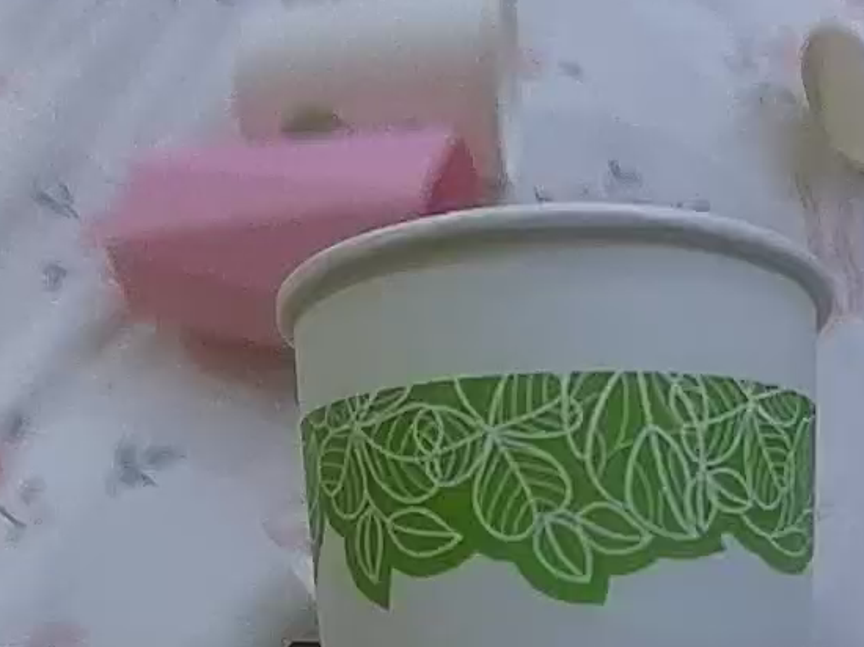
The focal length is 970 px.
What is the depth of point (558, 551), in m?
0.086
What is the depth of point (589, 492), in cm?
8.6
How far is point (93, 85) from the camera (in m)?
0.304
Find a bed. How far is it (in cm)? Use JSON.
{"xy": [57, 426], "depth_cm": 25.5}
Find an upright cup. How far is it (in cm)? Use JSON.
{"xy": [567, 614], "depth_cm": 8.6}
